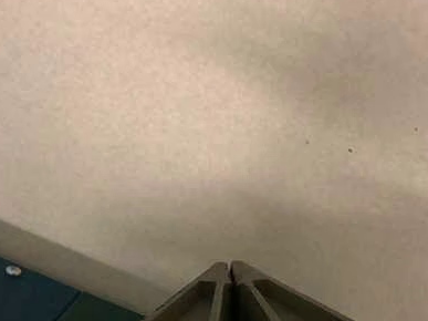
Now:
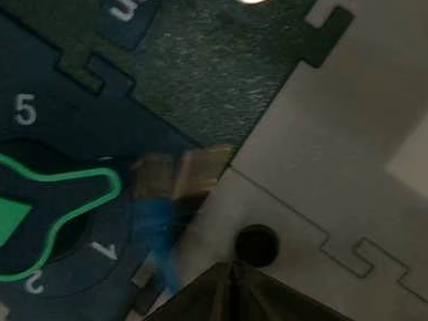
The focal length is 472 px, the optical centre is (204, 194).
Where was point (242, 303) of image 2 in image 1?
on the gripper
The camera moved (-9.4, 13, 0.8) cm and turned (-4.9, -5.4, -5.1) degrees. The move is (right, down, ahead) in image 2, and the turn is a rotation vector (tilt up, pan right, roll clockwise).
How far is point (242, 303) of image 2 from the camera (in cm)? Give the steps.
Same point in image 1: it moves with the camera, so can't triangulate
Depth by eye ≈ 12.1 cm
